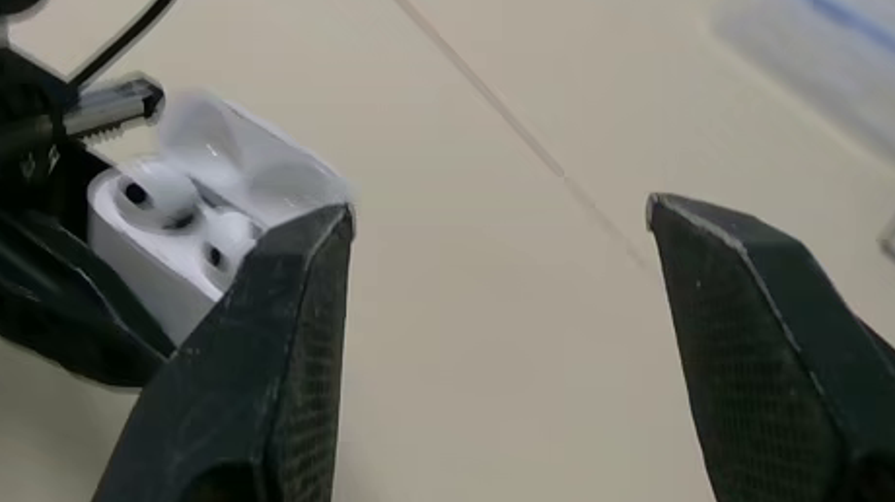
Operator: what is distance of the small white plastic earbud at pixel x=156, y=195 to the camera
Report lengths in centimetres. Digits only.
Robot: 15.7
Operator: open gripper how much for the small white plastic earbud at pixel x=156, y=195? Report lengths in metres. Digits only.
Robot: 0.017
